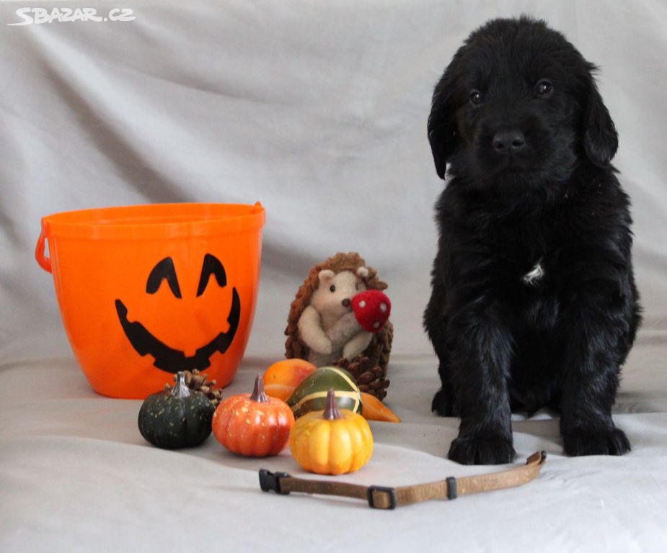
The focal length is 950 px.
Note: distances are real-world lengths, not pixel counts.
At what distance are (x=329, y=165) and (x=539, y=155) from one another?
1.63 metres

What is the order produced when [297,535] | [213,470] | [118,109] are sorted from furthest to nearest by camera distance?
[118,109], [213,470], [297,535]

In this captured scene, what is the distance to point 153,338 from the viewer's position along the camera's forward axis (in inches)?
91.0

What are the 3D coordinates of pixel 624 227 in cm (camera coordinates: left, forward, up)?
(-59, 193, 10)

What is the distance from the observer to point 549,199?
75.2 inches

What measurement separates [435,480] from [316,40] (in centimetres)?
201

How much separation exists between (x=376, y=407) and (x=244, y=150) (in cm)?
147

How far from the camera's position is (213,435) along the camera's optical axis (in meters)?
2.03

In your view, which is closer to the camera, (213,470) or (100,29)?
(213,470)

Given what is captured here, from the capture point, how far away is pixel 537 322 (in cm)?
193

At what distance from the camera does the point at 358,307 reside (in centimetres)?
229

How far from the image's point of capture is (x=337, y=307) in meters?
2.34

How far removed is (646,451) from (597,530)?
15.6 inches

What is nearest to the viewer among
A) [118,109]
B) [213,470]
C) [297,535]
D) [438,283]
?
[297,535]

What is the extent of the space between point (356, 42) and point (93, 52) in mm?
901

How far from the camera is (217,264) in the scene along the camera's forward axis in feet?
7.64

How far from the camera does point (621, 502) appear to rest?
63.1 inches

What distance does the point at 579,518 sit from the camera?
5.09ft

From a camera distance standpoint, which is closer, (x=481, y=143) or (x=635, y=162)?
(x=481, y=143)

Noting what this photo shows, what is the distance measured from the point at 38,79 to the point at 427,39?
1333mm

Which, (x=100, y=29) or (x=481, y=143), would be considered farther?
(x=100, y=29)

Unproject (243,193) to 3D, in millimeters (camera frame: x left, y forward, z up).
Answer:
(314, 3303, 290)

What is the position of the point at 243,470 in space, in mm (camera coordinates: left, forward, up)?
(169, 1781, -365)
